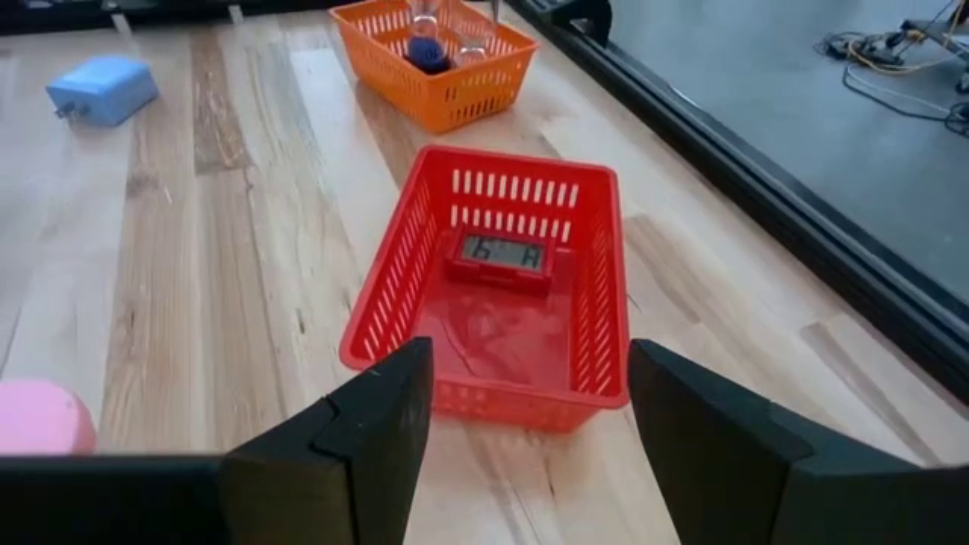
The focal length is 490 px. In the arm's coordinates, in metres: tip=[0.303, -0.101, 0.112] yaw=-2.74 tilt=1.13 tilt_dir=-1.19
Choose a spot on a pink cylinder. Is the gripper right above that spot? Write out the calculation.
Pink cylinder: pixel (44, 417)
Where the gripper would land: (494, 537)
Gap right in the image: about -0.121 m
Gap up in the image: about -0.003 m
Image right, in the arm's axes = (cos(yaw), sin(yaw)) = (cos(-2.74), sin(-2.74)) = (-0.920, -0.391)
Image up, in the arm's axes = (-sin(yaw), cos(yaw)) = (0.391, -0.920)
Move = gap right * image right + gap up * image up = -0.121 * (-0.920, -0.391) + (-0.003) * (0.391, -0.920) = (0.110, 0.050) m
Target = tip + move = (0.303, -0.101) + (0.110, 0.050) = (0.413, -0.051) m
Length of the move = sqrt(0.110^2 + 0.050^2) = 0.121 m
Lined up (within 0.02 m)? 0.121 >= 0.02, so no
